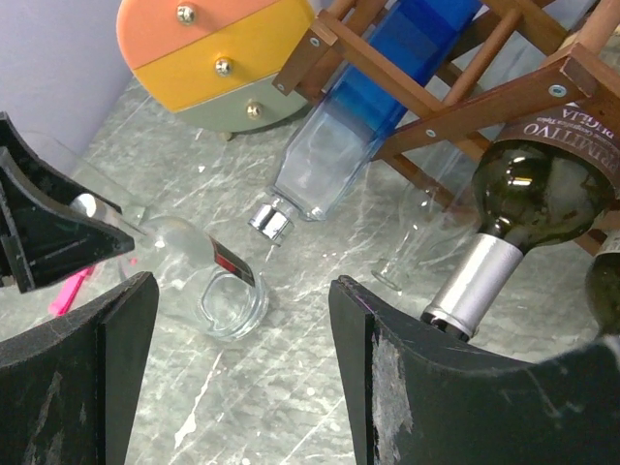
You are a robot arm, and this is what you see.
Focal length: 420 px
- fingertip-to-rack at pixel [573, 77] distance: 176 mm
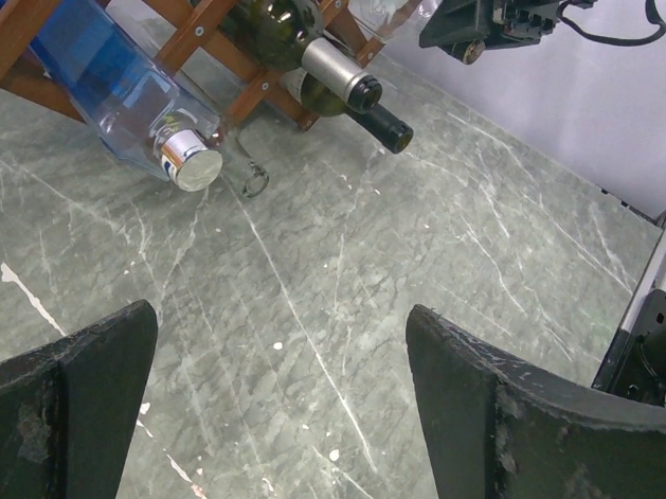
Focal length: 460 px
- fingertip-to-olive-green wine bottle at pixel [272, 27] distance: 309 mm
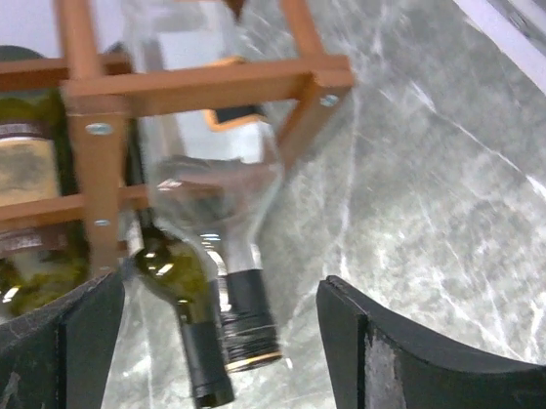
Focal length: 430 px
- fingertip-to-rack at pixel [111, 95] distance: 86 mm
